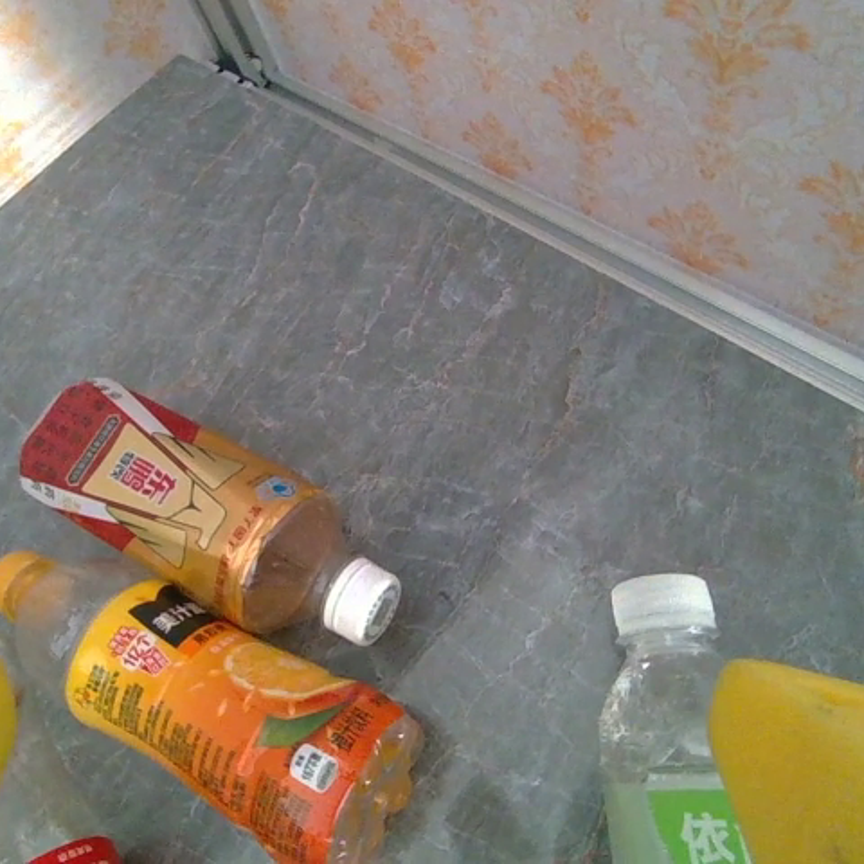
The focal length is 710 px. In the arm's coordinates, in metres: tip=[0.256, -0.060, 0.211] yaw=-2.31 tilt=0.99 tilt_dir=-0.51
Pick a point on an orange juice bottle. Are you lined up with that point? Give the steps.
Orange juice bottle: pixel (299, 751)
Where the gripper would land if it went straight down: (541, 766)
Offset right in the picture: about -0.069 m
Offset up in the picture: about 0.002 m
Picture right, in the arm's axes = (cos(yaw), sin(yaw)) = (cos(-2.31), sin(-2.31)) = (-0.674, -0.739)
Picture up, in the arm's axes = (-sin(yaw), cos(yaw)) = (0.739, -0.674)
Move = offset right * picture right + offset up * picture up = -0.069 * (-0.674, -0.739) + 0.002 * (0.739, -0.674) = (0.048, 0.050) m
Target = tip + move = (0.256, -0.060) + (0.048, 0.050) = (0.304, -0.010) m
Distance to move = sqrt(0.048^2 + 0.050^2) = 0.069 m
Lined up (within 0.02 m)? 0.069 >= 0.02, so no
